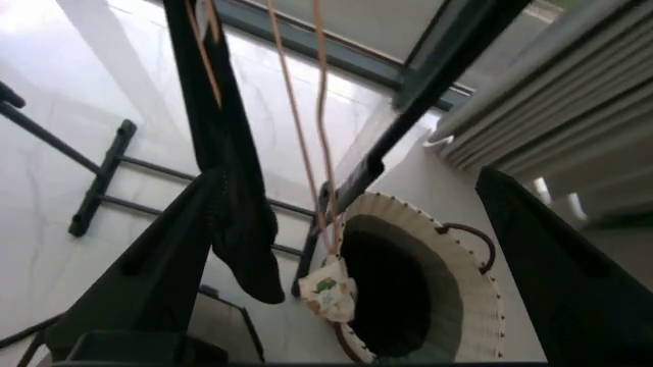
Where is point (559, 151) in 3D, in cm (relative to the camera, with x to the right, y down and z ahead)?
(83.4, -11.4, 115.5)

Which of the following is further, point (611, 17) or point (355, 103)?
point (355, 103)

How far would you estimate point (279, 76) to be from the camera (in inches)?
49.90

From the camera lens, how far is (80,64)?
110.4 centimetres

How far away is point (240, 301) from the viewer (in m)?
1.045

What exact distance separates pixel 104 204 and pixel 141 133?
0.262 meters

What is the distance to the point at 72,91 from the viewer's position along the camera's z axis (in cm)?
107.0

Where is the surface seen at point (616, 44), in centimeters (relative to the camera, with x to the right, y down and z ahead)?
(69.7, -33.2, 77.5)

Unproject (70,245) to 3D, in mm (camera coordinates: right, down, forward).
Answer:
(-733, 178, 941)

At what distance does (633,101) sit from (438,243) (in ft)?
2.157

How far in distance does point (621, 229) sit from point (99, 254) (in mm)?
1987

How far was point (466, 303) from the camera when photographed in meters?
0.980

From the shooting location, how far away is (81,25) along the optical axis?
1.148m

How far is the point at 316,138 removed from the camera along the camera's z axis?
1260 mm

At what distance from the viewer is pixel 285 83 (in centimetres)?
126.8

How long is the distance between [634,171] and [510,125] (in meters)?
0.553

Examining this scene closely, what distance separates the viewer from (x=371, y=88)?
137.3 centimetres

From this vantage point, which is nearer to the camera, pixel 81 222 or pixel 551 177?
pixel 81 222

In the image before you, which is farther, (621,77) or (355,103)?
(355,103)

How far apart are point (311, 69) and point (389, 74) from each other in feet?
1.041

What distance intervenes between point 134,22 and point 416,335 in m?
1.505
